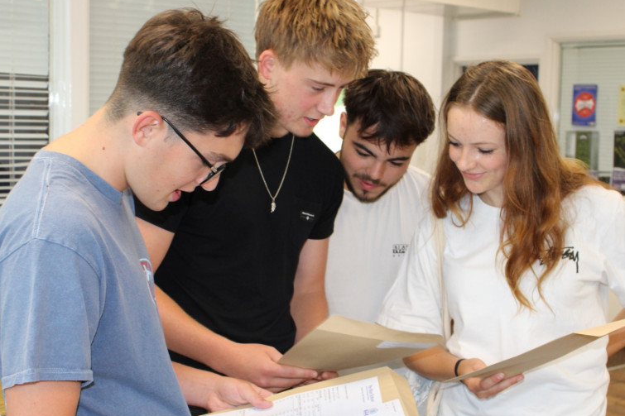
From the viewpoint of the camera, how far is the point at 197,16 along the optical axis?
1.15 m

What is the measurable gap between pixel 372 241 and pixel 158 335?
44.1 inches

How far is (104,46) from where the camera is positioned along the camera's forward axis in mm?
3471

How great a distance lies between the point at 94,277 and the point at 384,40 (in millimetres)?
5273

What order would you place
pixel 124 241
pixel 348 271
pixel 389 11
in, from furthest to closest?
pixel 389 11 → pixel 348 271 → pixel 124 241

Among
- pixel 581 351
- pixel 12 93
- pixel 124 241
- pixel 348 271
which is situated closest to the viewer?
pixel 124 241

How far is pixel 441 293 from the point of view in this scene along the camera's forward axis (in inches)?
66.5

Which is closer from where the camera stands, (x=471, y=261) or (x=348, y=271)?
(x=471, y=261)

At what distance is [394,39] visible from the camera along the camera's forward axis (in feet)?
19.6

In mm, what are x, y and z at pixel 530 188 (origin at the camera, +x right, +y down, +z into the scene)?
(492, -45, 1613)

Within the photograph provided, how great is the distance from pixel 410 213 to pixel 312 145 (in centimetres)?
46

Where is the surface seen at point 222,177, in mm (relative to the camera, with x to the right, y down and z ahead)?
(-225, -76, 1757)

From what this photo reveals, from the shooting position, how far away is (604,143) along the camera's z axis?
6317 mm

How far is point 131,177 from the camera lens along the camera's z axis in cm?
107

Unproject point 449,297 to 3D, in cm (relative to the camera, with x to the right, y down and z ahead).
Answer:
(32, 21, 167)

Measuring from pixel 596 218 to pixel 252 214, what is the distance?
2.61 ft

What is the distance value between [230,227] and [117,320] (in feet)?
2.34

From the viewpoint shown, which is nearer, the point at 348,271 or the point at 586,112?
the point at 348,271

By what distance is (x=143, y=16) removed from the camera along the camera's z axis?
11.7ft

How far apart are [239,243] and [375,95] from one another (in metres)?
0.66

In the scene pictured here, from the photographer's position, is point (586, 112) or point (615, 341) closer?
point (615, 341)

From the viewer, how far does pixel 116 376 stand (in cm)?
104

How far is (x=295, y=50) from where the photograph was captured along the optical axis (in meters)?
1.70
